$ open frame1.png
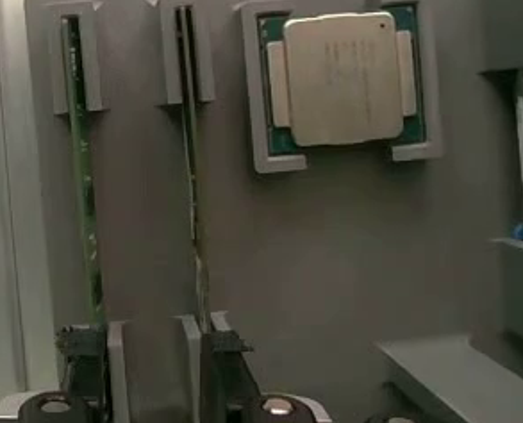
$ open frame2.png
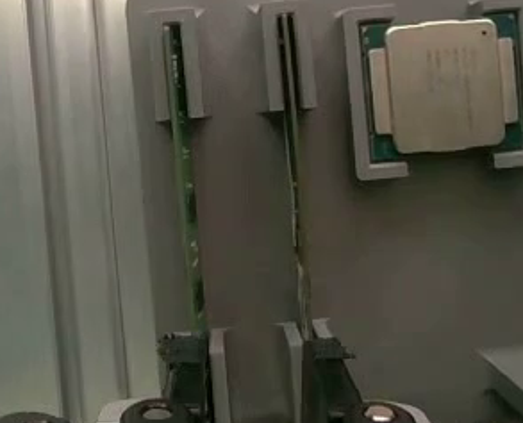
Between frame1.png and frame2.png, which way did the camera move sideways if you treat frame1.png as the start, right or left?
left
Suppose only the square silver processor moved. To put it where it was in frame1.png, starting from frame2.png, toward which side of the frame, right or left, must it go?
left
